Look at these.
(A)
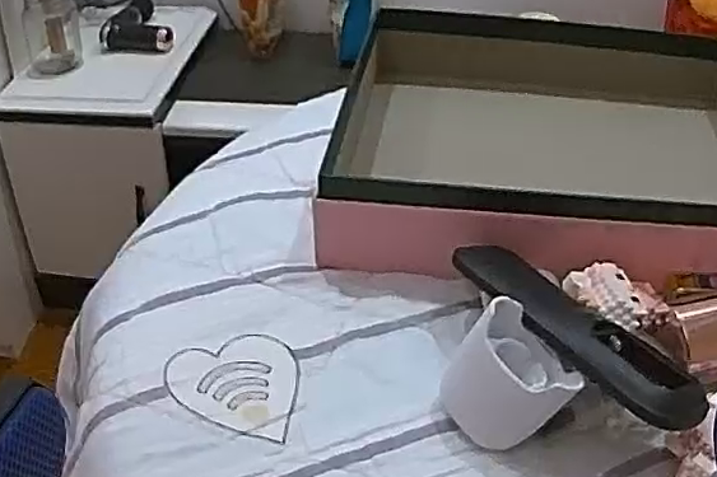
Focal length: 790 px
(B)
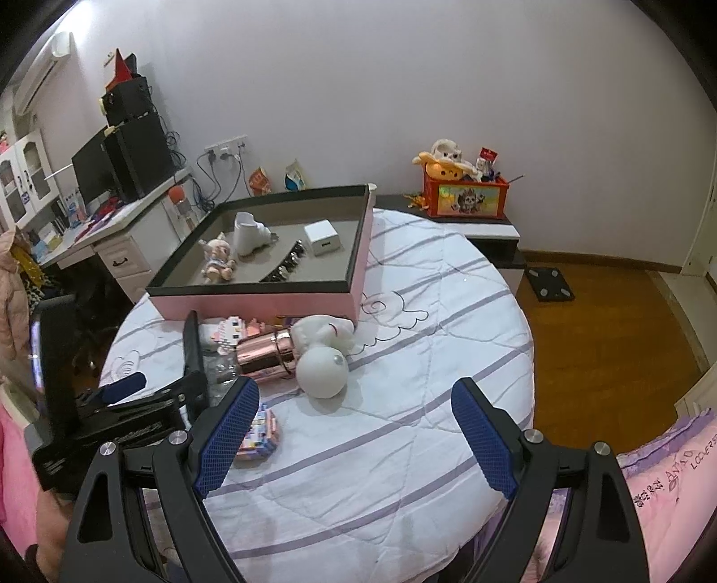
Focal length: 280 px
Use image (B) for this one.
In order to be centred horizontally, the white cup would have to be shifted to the right.
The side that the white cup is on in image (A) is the right.
